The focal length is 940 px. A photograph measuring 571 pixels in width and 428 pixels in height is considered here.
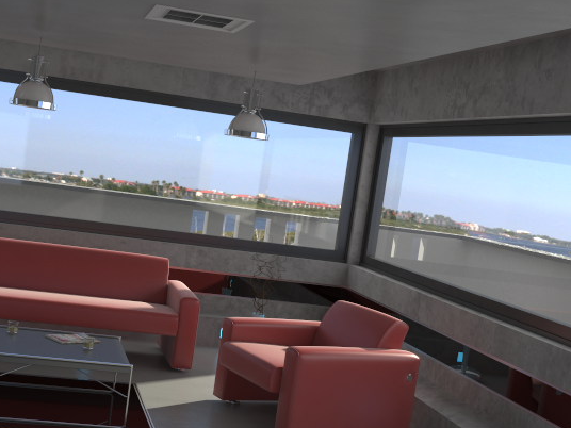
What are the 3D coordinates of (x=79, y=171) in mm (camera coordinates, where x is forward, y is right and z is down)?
(9436, -2081, -426)

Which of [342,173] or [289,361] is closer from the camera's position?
[289,361]

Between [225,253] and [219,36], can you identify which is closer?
[219,36]

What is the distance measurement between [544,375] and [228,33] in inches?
118

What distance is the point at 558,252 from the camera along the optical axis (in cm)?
660

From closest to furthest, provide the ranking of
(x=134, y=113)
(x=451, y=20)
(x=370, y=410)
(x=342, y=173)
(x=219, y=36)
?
1. (x=451, y=20)
2. (x=219, y=36)
3. (x=370, y=410)
4. (x=134, y=113)
5. (x=342, y=173)

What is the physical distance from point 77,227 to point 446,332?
391 centimetres

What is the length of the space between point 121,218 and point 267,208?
1538 mm

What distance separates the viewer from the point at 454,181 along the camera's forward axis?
328 inches

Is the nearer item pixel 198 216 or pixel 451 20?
pixel 451 20

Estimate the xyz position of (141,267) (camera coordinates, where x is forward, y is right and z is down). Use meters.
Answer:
(8.70, -1.34, 0.50)

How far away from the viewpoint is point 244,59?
7.26 m

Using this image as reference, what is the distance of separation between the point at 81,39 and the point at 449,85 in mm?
3121

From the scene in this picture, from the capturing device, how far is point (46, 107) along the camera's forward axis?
7.50 metres

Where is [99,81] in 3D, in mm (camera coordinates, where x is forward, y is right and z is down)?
(9277, -1837, -1310)

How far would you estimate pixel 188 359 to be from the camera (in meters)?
8.06

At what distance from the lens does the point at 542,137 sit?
7.01m

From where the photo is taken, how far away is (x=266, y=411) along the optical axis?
23.6ft

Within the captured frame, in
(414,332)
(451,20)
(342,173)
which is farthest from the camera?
(342,173)

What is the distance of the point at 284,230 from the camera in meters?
10.0

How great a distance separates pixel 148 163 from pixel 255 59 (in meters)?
2.78

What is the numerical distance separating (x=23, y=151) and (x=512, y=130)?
4734mm

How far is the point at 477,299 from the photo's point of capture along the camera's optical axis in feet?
24.6
